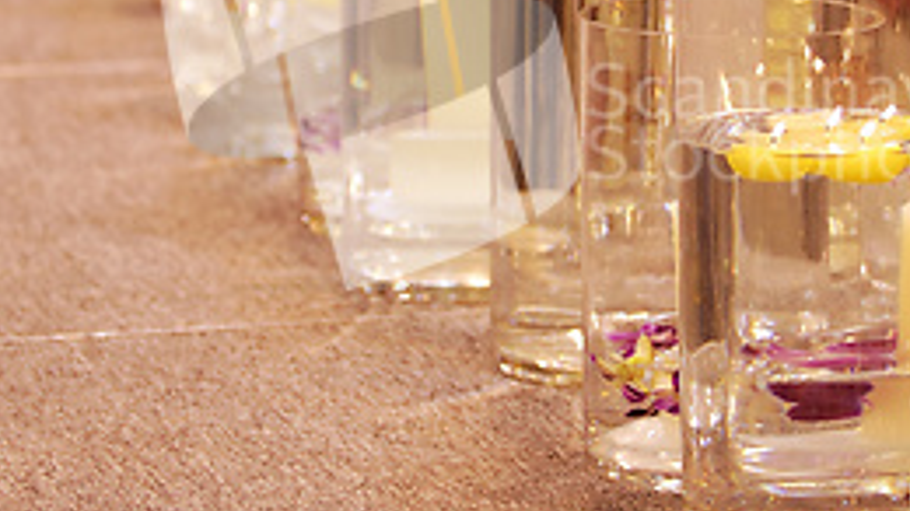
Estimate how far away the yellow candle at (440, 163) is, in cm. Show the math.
Edges: (389, 168), (490, 168)
Actual span ≈ 4.2 cm
Span in the image = 490 − 389 = 101 px
Focal length ≈ 5050 px
Distance = focal length × actual span ÷ span in the image = 5050 × 4.2 ÷ 101 = 210.0 cm
